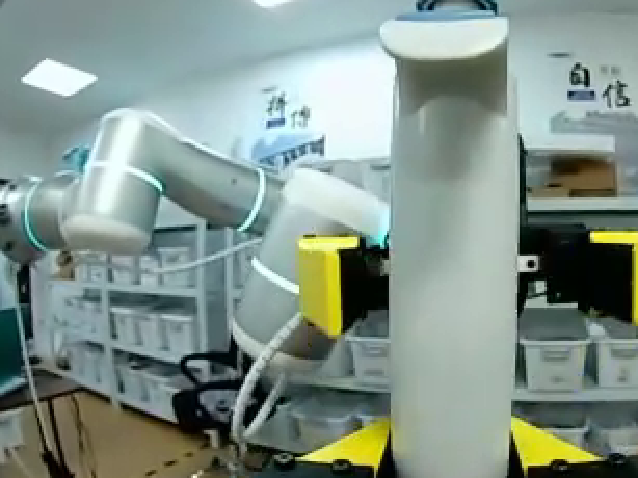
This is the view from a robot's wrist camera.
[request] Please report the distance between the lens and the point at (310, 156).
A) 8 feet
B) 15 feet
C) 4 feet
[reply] A
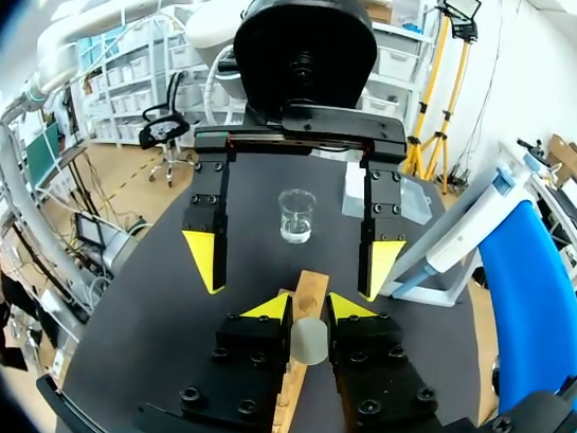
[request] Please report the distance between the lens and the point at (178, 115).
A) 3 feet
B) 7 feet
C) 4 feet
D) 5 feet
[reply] D
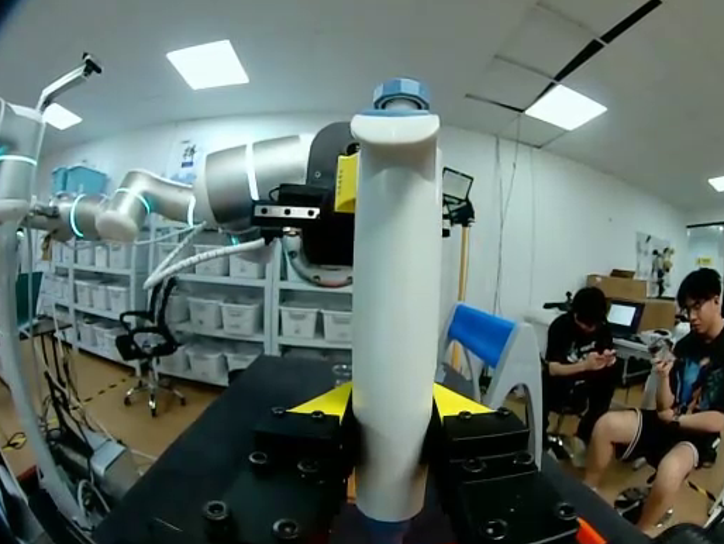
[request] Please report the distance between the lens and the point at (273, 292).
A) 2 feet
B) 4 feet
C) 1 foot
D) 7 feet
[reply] D
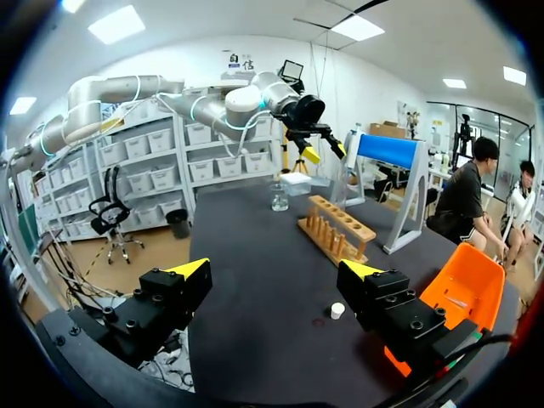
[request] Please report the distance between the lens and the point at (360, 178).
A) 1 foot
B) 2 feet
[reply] B
